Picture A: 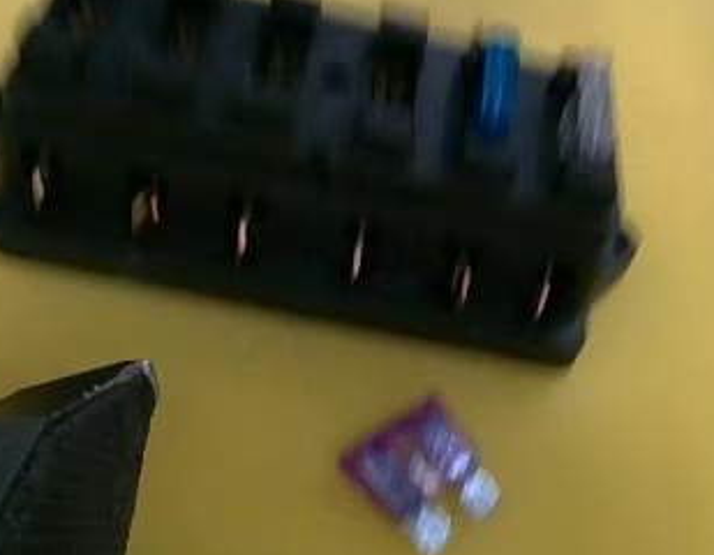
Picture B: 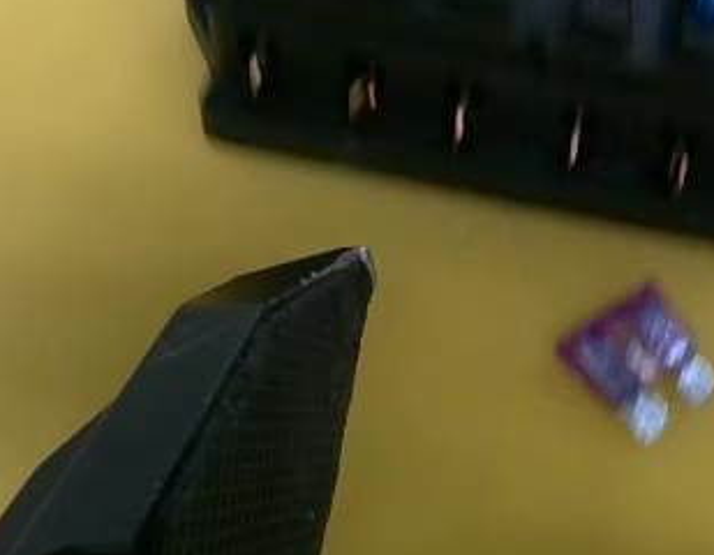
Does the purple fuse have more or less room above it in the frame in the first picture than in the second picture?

more

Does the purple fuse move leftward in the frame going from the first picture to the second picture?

no

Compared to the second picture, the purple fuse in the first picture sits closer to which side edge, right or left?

left

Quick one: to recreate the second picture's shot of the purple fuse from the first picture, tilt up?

no

